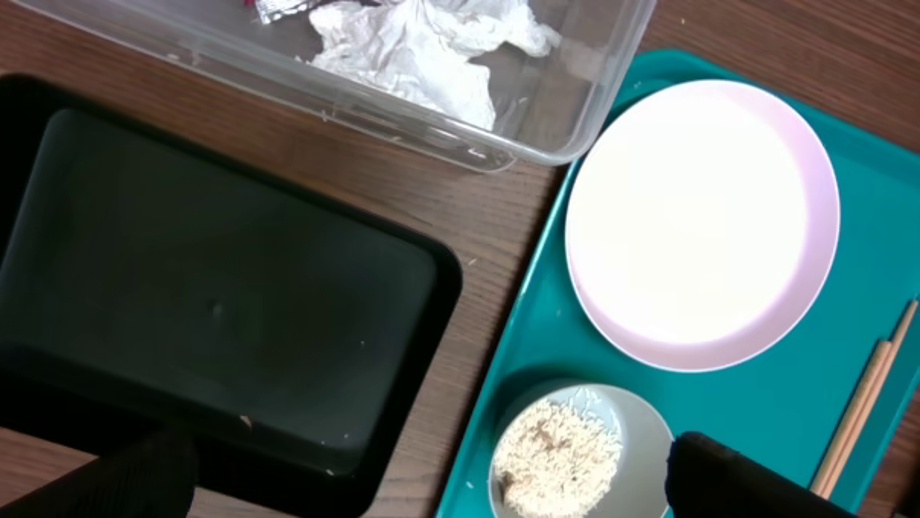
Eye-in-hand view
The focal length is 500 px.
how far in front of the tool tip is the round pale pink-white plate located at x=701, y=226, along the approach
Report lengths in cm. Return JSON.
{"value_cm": 24.3}

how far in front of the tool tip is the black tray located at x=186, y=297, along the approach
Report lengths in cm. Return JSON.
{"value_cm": 20.1}

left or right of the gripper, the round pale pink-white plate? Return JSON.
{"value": "right"}

